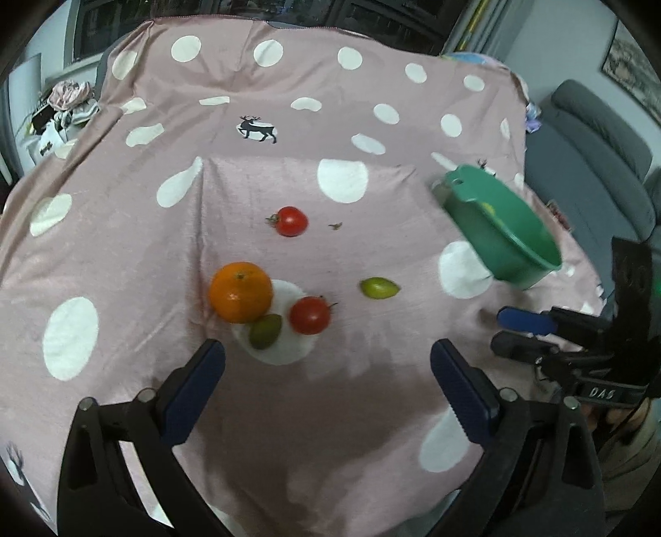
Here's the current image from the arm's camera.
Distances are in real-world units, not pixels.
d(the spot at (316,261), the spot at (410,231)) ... 12 cm
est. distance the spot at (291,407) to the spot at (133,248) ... 18 cm
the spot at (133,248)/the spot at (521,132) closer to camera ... the spot at (133,248)
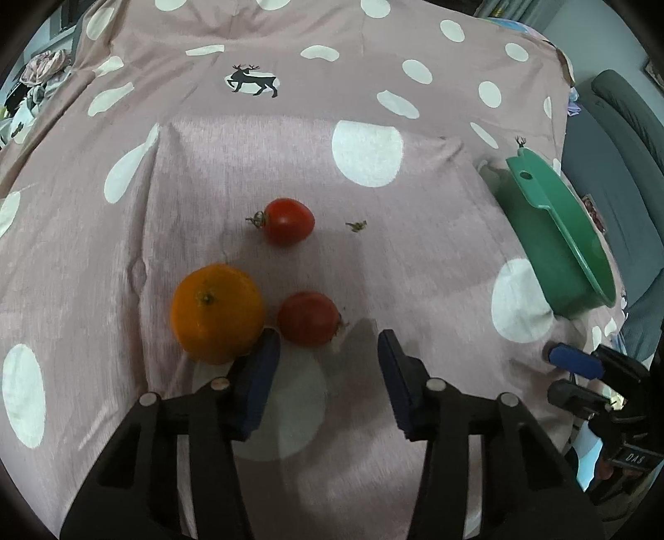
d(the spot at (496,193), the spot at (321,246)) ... 20 cm
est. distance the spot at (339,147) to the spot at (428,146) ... 9 cm
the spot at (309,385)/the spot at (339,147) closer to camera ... the spot at (309,385)
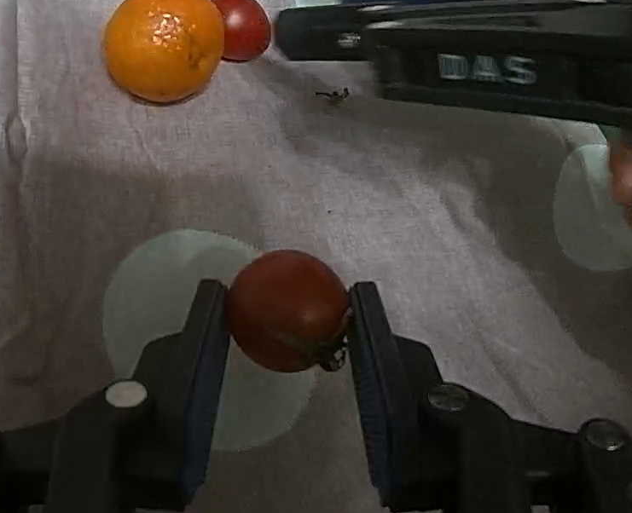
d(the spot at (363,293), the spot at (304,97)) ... 12 cm
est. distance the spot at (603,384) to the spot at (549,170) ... 11 cm
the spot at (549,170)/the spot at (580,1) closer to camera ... the spot at (580,1)
